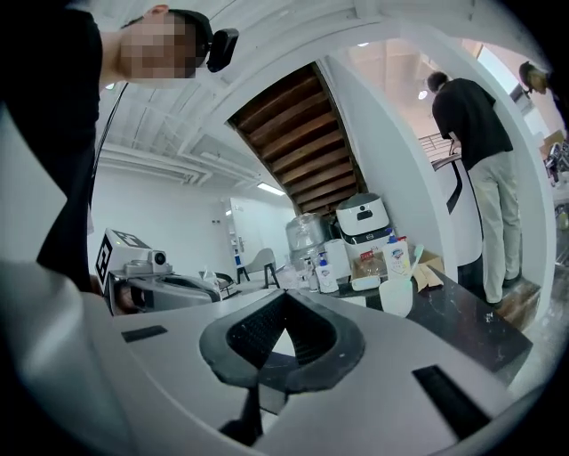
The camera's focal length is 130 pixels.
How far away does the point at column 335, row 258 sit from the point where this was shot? About 1.14 metres
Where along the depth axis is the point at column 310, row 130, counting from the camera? About 1.53 metres
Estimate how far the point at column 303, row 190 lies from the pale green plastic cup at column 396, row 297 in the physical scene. About 2.38 metres
